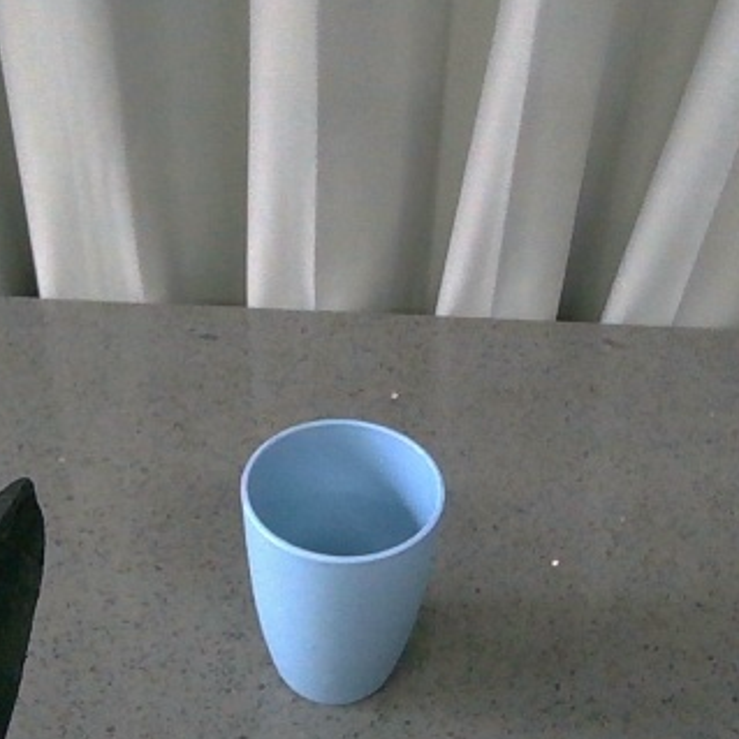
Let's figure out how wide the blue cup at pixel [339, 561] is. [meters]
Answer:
0.067 m
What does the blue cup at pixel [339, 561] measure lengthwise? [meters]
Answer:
0.118 m
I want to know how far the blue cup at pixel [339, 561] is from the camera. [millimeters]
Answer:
319 mm
